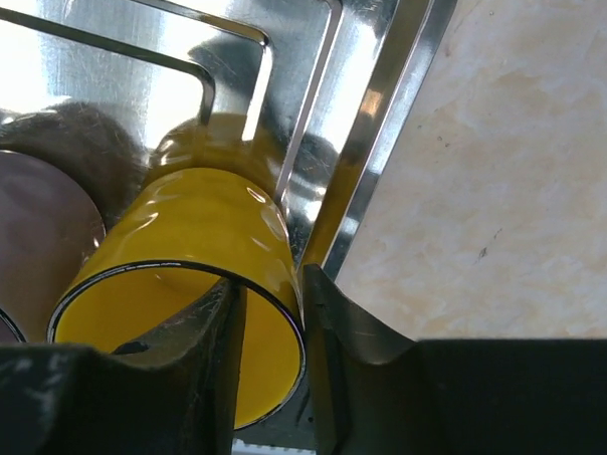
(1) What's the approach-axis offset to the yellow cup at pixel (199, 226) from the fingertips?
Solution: 0.007 meters
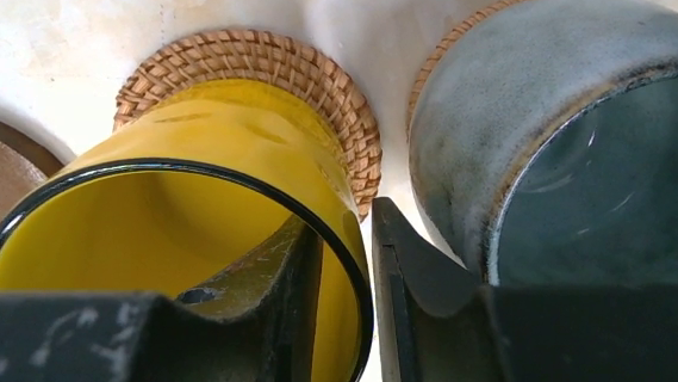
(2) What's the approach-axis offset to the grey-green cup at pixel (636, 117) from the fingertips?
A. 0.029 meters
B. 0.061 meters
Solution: A
